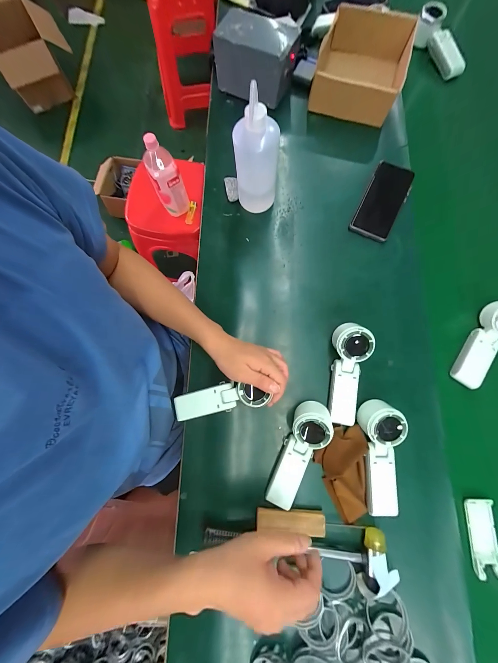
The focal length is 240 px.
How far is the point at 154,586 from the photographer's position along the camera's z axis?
0.279m

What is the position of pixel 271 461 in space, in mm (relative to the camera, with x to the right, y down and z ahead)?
(37, 213, 397)

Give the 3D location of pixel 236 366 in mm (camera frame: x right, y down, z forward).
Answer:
(-19, 53, 367)

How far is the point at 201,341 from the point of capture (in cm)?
39.1

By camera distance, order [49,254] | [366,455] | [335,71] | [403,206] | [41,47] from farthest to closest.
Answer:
[41,47] → [335,71] → [403,206] → [366,455] → [49,254]

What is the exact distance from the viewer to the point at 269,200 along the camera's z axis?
0.477 m

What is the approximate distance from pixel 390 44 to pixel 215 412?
858mm

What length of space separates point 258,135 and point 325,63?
0.453 metres

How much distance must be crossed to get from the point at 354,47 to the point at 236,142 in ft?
1.540

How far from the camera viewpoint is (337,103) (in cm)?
51.1

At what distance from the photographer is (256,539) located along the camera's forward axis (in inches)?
11.62

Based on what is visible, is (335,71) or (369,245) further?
(335,71)

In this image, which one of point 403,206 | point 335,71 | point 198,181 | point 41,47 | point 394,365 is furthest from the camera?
point 41,47

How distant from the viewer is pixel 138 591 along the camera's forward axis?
28.0 cm

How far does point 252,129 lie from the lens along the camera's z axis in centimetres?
34.2

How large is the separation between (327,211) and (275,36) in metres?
0.346

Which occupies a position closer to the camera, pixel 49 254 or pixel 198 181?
pixel 49 254

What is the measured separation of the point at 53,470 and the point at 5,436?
61 millimetres

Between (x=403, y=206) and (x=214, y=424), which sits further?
(x=403, y=206)

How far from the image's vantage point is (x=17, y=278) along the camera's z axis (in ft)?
0.603

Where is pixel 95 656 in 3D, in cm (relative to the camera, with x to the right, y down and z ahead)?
(-36.4, 77.4, 57.7)

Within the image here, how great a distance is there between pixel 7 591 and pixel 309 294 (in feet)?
1.600

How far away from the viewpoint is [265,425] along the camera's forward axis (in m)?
0.411
